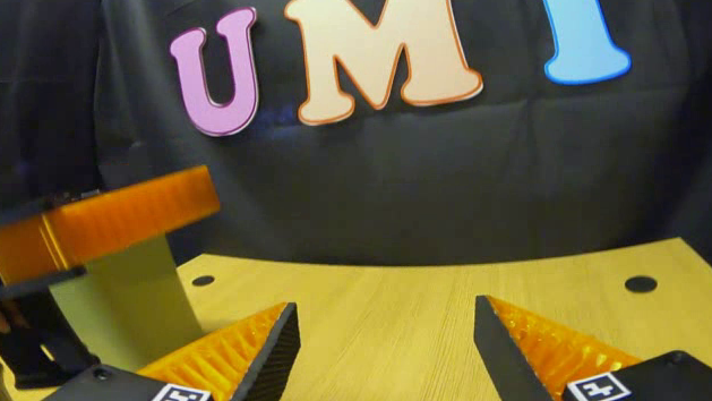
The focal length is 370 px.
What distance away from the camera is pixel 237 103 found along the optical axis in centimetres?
68.3

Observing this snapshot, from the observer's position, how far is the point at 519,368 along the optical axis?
0.096 m

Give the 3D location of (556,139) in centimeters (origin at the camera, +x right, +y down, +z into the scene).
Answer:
(30.5, -10.1, 50.4)

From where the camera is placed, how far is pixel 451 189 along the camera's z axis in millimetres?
585

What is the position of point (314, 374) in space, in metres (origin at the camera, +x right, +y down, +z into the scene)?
(-0.052, 0.238, 0.404)

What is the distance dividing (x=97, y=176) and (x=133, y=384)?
3.543 ft

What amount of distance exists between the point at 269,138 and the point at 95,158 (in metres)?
0.632

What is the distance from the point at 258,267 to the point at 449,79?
1.765ft

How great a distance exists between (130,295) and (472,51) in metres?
0.592

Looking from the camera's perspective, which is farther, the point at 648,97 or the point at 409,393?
the point at 648,97

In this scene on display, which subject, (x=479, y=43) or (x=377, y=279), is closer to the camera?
(x=479, y=43)

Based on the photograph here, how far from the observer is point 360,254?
2.246 ft

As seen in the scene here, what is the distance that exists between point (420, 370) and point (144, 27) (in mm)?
985

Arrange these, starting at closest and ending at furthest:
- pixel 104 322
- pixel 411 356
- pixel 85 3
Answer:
pixel 104 322
pixel 411 356
pixel 85 3

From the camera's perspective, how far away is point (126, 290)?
316 millimetres

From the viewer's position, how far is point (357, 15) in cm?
55.9

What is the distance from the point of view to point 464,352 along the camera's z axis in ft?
1.302

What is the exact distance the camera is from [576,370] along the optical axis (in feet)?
0.280

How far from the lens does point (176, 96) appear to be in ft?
2.430

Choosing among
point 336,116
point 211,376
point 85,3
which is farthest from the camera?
point 85,3

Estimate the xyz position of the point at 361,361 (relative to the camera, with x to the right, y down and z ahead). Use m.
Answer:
(0.005, 0.223, 0.416)

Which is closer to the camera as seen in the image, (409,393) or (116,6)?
(409,393)

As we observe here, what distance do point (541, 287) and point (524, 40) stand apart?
0.429m
